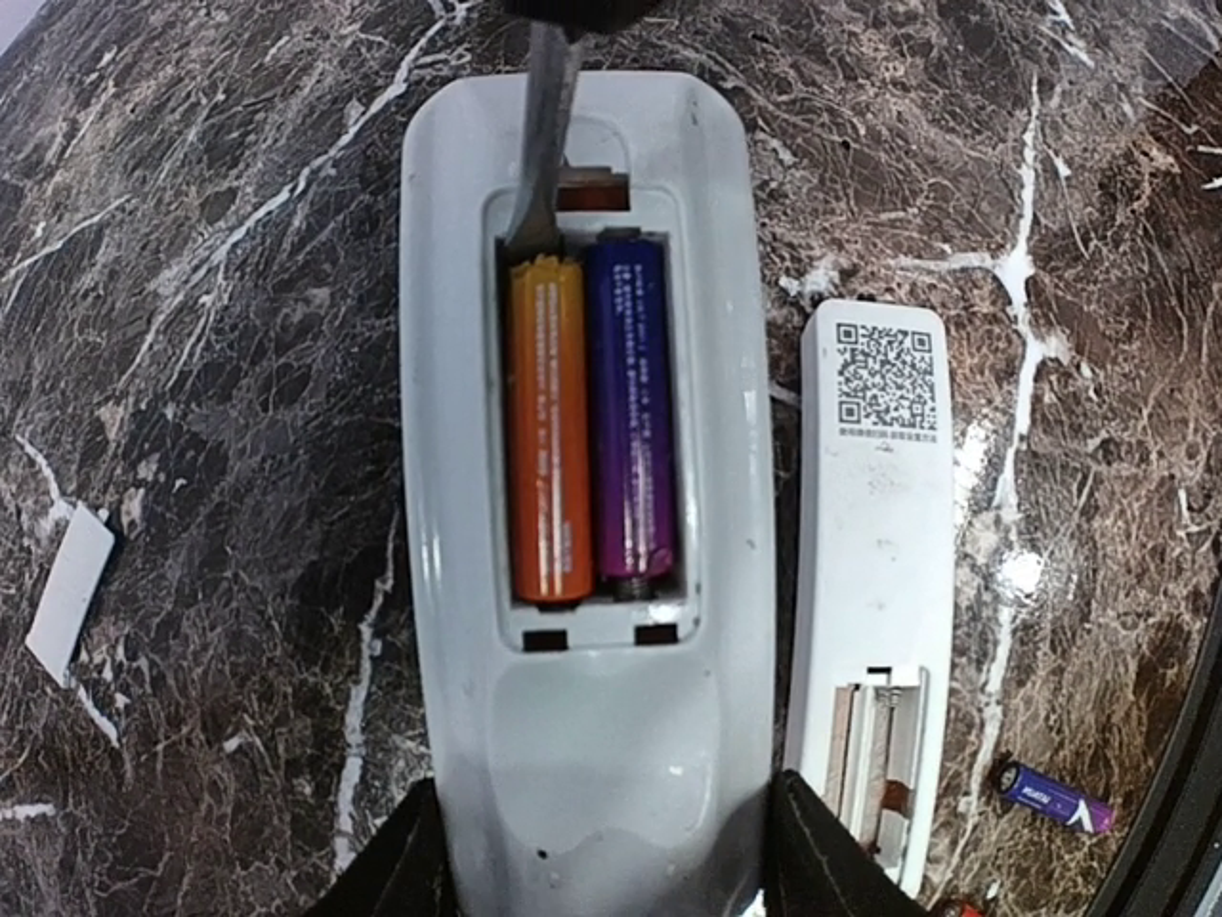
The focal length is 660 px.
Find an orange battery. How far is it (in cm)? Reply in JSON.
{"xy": [548, 400], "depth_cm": 7.6}
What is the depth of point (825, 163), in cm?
18.0
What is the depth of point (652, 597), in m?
0.078
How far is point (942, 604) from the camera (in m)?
0.133
